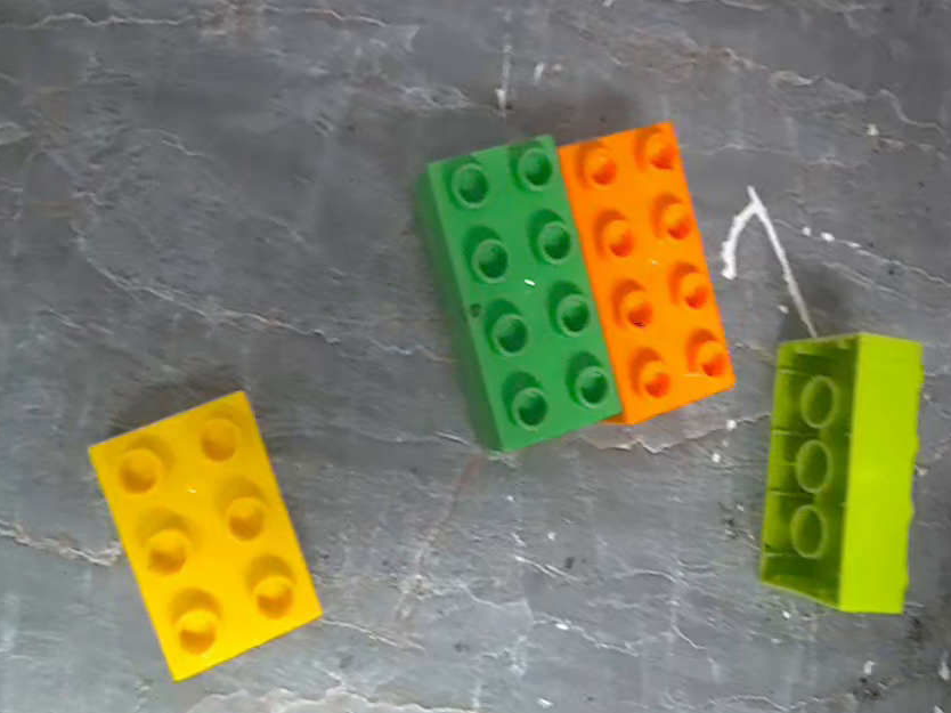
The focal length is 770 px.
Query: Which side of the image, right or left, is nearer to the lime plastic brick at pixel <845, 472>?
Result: Right
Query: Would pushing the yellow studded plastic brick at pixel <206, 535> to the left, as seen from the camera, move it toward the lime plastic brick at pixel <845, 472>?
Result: No
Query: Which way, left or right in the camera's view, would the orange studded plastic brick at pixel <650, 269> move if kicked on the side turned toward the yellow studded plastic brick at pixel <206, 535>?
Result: Right
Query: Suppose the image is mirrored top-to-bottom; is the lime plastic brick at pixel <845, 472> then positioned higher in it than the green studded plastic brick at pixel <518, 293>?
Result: Yes
